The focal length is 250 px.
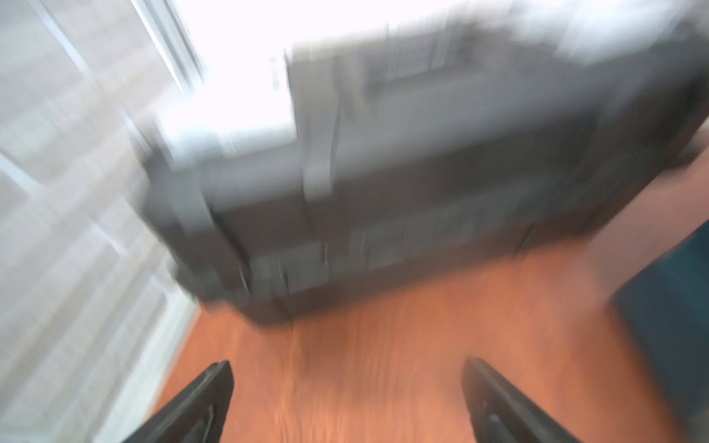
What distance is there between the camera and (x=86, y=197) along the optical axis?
27.4cm

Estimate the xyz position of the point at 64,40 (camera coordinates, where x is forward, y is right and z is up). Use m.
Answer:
(0.268, -0.309, 0.190)

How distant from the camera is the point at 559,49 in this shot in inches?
6.90

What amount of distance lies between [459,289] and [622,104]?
17.8 cm

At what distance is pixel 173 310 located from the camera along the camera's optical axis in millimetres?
345

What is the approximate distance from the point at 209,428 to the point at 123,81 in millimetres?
441

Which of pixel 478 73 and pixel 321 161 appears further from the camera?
pixel 478 73

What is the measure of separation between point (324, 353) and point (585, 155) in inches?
10.24

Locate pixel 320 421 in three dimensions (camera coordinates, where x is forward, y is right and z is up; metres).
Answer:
(0.209, -0.025, -0.154)

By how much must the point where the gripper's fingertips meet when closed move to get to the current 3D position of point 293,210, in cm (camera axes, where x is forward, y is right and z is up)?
(6.4, -3.6, 6.0)

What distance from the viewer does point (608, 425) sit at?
18.2cm

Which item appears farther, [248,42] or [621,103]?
[248,42]

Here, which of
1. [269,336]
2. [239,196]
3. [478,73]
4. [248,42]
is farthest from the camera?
[248,42]

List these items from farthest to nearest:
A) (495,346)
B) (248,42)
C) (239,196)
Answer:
(248,42), (495,346), (239,196)

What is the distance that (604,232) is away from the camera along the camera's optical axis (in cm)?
27.8

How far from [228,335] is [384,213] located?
8.47 inches

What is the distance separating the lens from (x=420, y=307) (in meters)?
0.254

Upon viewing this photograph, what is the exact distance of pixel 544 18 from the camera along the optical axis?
0.688 feet

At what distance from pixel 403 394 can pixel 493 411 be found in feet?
0.504

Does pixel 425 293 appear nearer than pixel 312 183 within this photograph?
No

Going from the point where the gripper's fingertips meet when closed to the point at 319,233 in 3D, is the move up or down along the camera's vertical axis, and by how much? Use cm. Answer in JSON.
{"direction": "up", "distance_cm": 4.6}

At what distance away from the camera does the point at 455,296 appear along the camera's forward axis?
256 millimetres

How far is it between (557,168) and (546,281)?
127 mm

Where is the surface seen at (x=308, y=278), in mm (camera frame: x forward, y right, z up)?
(193, -32, -37)

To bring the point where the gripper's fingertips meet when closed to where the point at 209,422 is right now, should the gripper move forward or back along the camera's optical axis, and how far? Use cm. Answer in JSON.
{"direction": "back", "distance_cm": 2.4}

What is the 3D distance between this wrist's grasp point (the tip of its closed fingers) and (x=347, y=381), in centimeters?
15.2

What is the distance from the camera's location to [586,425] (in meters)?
0.183
